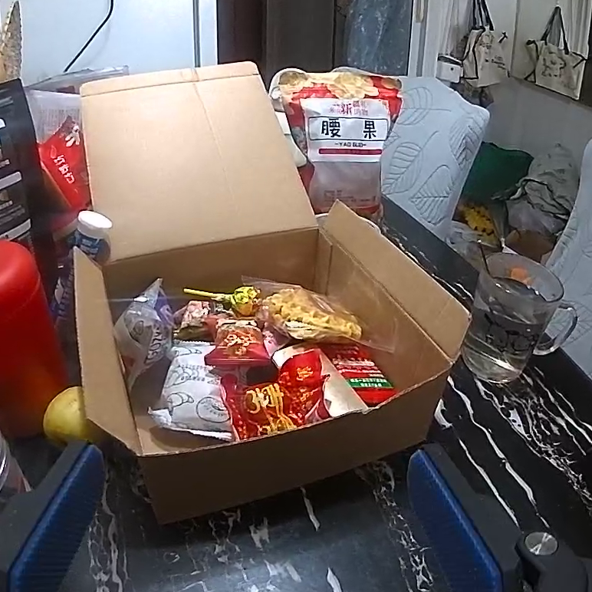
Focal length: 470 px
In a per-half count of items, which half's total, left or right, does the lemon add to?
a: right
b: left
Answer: b
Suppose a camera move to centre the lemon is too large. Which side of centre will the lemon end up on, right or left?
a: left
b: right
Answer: b
